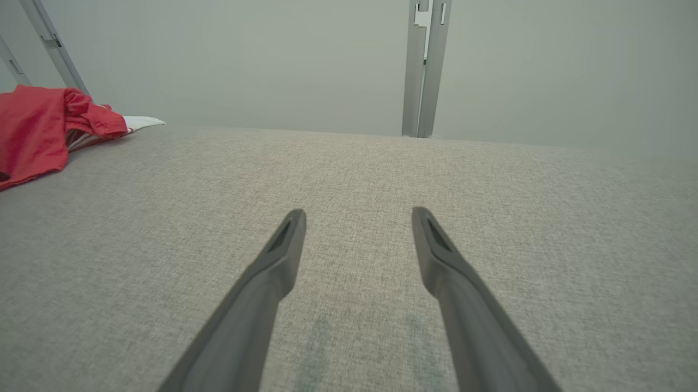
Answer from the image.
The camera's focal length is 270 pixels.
Roughly how far is the point at x=277, y=51 from the point at x=136, y=335 in the actual scene? (Unit: millimetres) Roughly is fine.
approximately 618 mm
How far is the point at x=188, y=35 from where the picture was taken? (Unit: millimetres) Roughly is fine.
approximately 628 mm
Is the point at x=423, y=50 farther from the camera than the point at x=76, y=220? Reply YES or NO.
YES
